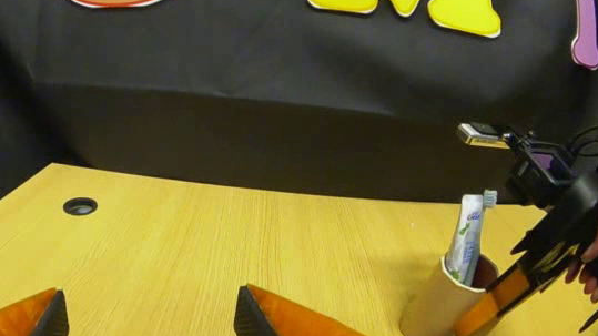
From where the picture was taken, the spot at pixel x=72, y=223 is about 382 mm away.
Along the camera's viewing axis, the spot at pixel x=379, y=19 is 513 mm out.
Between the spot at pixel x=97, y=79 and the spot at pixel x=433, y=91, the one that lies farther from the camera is the spot at pixel x=433, y=91.
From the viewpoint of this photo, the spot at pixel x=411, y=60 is 535 mm away.
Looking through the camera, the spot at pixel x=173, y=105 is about 512 mm away.
